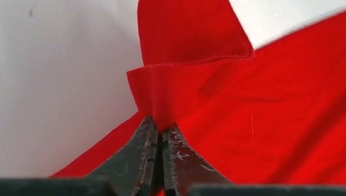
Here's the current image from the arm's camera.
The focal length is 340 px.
Judging from the image, how far is the surface at (x=244, y=129) from the surface at (x=11, y=105)? Tell me briefly. About 188 mm.
How much distance lies between the surface at (x=50, y=144) and the surface at (x=122, y=84), point to point? Answer in a sentence. The distance is about 75 mm.
Would you say the surface at (x=146, y=163) or the surface at (x=11, y=105) is farther from the camera? Answer in a sentence. It would be the surface at (x=11, y=105).
How far does the camera sit from the surface at (x=50, y=144)? Tell me briefly. 267 mm from the camera.
I want to know how far the surface at (x=244, y=129) is from the camera. Tell me briefly. About 280 mm from the camera.
Camera-to-surface at (x=73, y=144) range? Answer in a sentence. Its depth is about 269 mm.
How far off is the surface at (x=122, y=84) from whoever took this picture? Tell me briefly. About 267 mm.
